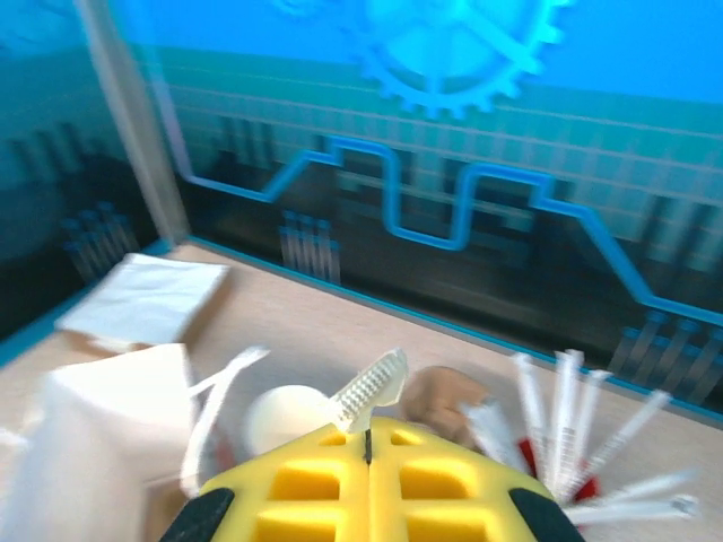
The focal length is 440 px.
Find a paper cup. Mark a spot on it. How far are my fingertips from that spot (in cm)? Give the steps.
Where the fingertips would meet: at (369, 439), depth ~ 9.3 cm
Paper cup: at (287, 412), depth ~ 45.9 cm
Forward = object depth - fingertip depth = 45.9 - 9.3 = 36.6 cm
Right of the fingertips ~ -8.0 cm
Down from the fingertips ~ 10.8 cm
Total distance = sqrt(forward**2 + right**2 + down**2) = sqrt(36.6**2 + (-8.0)**2 + 10.8**2) = 39.0 cm
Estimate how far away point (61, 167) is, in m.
0.789
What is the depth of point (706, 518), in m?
0.511
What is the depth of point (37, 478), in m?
0.334
